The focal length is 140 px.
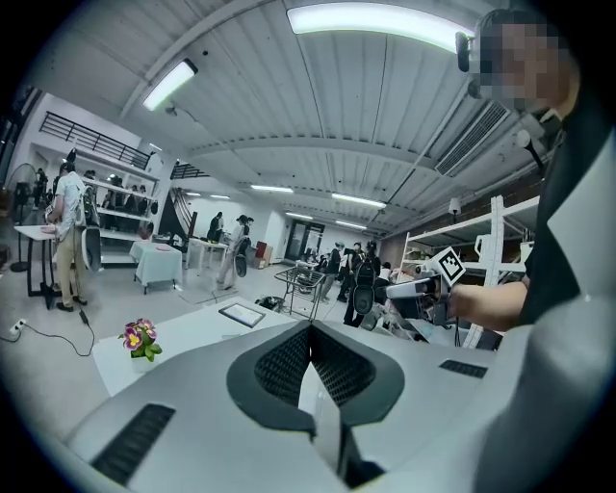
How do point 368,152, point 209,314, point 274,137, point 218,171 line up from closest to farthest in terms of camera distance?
point 209,314 → point 368,152 → point 274,137 → point 218,171

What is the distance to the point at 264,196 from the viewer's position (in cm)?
472.9

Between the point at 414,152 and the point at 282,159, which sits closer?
the point at 414,152

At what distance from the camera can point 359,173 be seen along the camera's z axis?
273.3cm

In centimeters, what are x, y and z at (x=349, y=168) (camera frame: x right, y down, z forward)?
(84.2, -157.6, 263.3)

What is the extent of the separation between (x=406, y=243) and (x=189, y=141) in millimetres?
5300

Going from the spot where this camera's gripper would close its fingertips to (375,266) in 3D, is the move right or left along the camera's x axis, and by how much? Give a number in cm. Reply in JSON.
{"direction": "right", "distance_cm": 113.4}

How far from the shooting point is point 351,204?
14.215 ft

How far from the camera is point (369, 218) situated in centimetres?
447.8

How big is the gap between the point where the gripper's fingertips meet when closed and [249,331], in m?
0.637

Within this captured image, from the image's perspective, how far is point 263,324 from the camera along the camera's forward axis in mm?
666

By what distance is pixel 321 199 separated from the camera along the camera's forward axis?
4519mm

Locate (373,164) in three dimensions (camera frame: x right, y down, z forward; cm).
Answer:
(118.6, -148.2, 226.4)

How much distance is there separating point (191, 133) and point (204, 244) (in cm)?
246.5

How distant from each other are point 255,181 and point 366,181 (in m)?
3.364

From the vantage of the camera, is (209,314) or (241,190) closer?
(209,314)

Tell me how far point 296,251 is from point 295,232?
0.658 m

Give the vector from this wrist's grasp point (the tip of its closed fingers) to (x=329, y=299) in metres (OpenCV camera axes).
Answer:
(0.580, 1.381, 3.625)

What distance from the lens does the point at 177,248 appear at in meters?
3.027

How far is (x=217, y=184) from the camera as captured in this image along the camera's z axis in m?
4.441

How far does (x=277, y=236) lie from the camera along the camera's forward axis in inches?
195.59

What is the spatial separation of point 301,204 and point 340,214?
135.8 centimetres

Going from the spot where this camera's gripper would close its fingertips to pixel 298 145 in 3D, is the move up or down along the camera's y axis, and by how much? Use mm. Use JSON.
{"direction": "up", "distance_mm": 1686}

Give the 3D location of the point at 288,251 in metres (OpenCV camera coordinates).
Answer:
(-0.666, 0.177, 4.918)

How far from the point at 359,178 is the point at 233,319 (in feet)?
10.897

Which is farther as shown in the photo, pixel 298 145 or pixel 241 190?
pixel 241 190

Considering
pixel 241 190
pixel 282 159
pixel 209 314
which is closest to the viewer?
pixel 209 314
